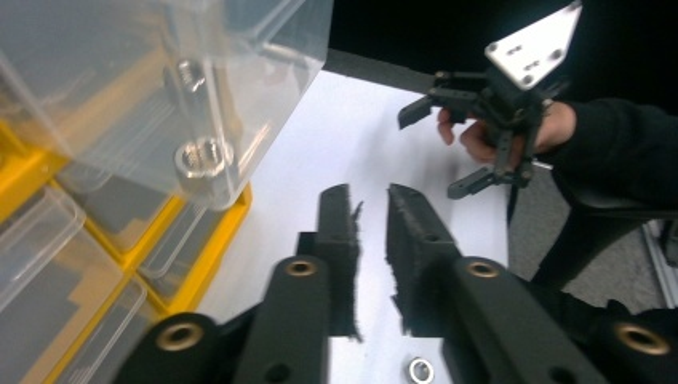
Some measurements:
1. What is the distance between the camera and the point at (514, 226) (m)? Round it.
Estimated at 1.24 metres.
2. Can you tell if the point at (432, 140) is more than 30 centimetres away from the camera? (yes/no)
Yes
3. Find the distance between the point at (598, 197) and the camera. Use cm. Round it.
41 centimetres.
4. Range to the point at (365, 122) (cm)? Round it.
About 49 centimetres from the camera.
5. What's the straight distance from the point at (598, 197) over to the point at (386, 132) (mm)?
Looks like 269 millimetres.
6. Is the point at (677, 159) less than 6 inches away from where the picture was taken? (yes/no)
No
